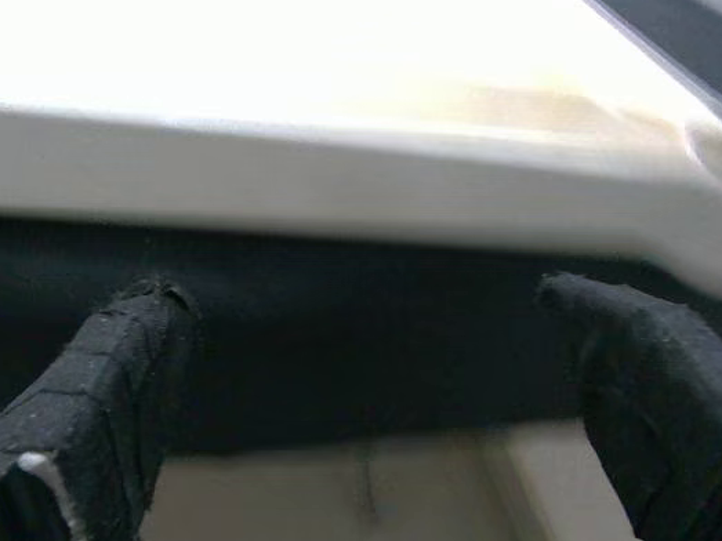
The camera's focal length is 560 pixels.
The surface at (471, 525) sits 864 millimetres from the camera.
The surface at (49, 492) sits 59 millimetres from the camera.
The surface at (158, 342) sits 82 millimetres from the camera.
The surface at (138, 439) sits 76 millimetres from the camera.
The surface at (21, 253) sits 135 millimetres from the camera.
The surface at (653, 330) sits 78 millimetres from the camera.
